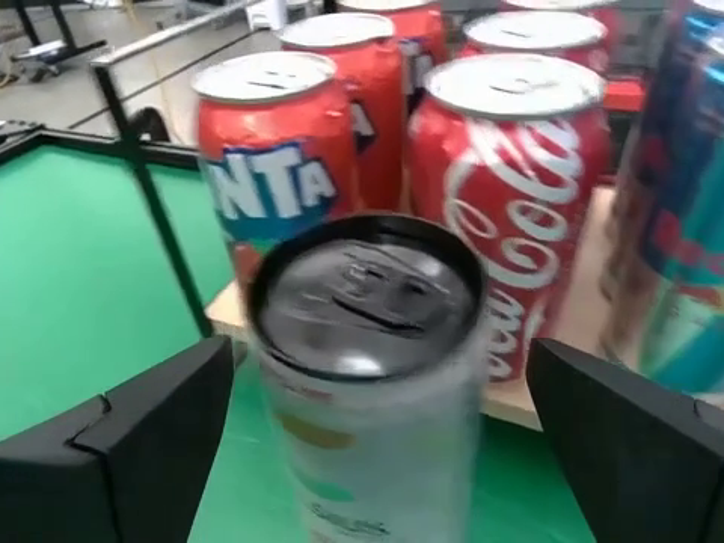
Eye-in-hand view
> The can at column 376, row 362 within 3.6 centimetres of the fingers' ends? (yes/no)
yes
